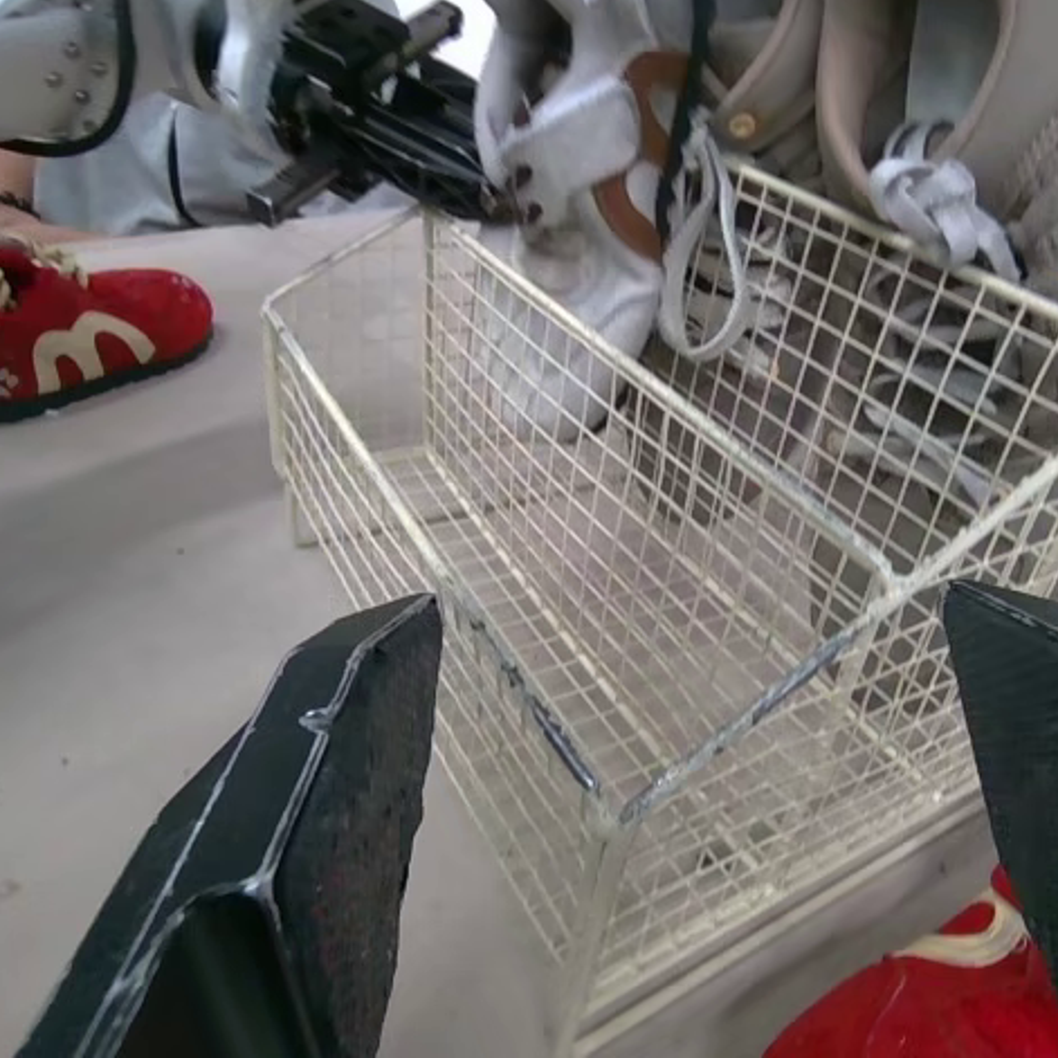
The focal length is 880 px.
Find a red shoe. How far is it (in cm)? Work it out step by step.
Location: (19, 338)
Opposite edges: (32, 245), (79, 398)
Size in the image = sqrt((79 - 32)**2 + (398 - 245)**2) = 160 px
Physical size ~ 7.7 cm
Distance from the camera = focal length * physical size / size in the image = 880 * 7.7 / 160 = 42.4 cm
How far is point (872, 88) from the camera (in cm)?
24.6
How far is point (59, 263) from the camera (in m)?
0.433
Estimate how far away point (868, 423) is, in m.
0.291
